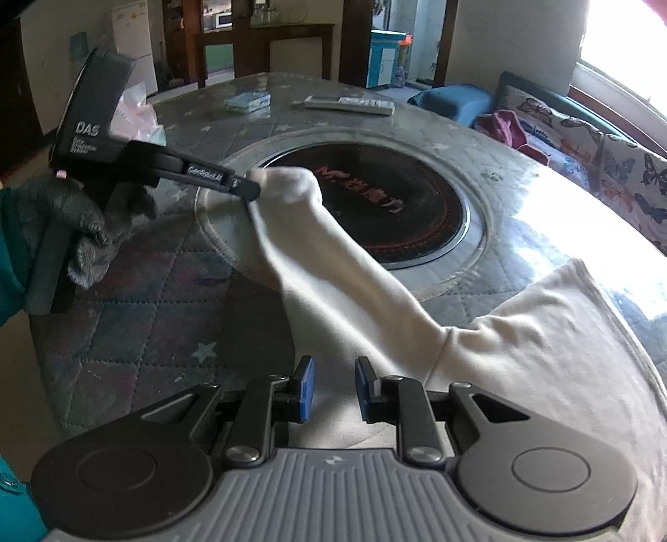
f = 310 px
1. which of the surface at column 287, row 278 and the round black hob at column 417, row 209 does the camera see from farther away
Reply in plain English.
My answer is the round black hob at column 417, row 209.
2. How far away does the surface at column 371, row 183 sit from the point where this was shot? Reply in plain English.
The depth is 33.6 cm.
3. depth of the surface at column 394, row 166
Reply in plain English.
About 36.6 cm.
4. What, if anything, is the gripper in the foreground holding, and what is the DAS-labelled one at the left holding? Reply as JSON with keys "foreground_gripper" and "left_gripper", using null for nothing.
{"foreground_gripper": null, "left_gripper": "pale cloth"}
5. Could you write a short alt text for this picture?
A gloved hand holds a black handheld gripper labelled DAS that lifts a pale cloth from a round table, with another gripper's open jaws in the foreground.
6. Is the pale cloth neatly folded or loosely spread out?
Loosely spread and rumpled
